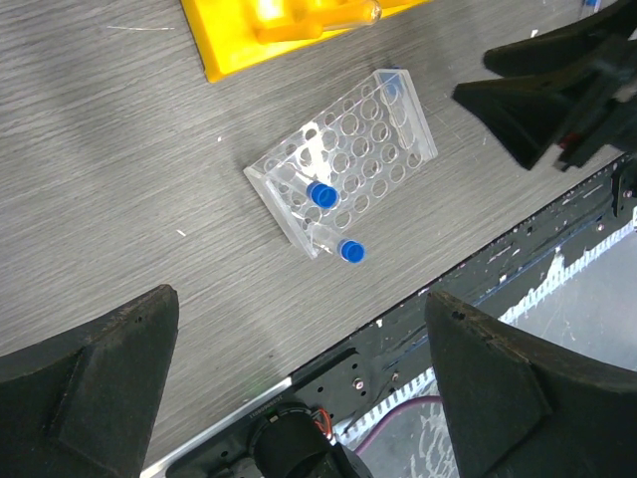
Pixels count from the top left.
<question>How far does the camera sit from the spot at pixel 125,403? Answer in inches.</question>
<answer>4.1 in.</answer>
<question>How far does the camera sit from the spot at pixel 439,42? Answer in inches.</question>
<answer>14.0 in.</answer>
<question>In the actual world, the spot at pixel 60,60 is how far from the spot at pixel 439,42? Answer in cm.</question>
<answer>27.8 cm.</answer>
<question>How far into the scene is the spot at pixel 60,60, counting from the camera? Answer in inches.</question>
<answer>9.1 in.</answer>
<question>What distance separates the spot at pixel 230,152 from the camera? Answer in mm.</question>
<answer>296 mm.</answer>
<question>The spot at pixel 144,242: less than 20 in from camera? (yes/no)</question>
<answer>Yes.</answer>
